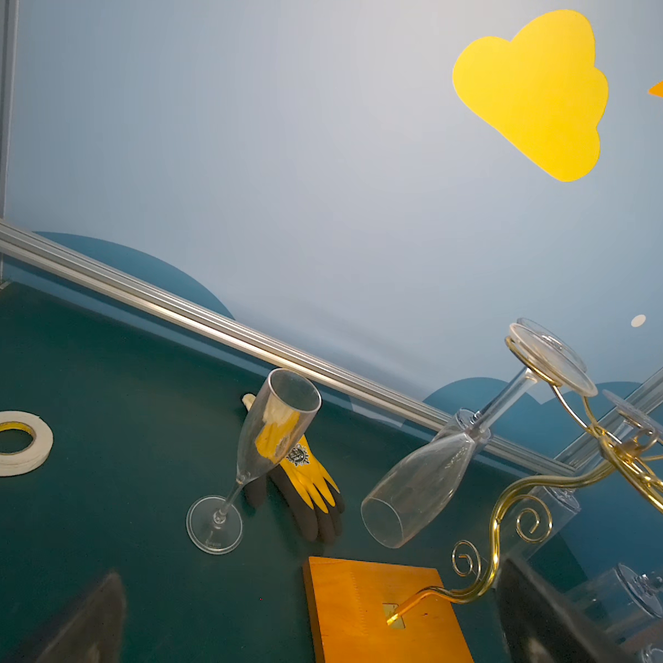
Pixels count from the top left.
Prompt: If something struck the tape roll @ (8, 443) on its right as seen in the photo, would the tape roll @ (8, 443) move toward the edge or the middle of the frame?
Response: the edge

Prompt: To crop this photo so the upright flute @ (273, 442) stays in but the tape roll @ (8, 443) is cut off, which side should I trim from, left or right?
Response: left

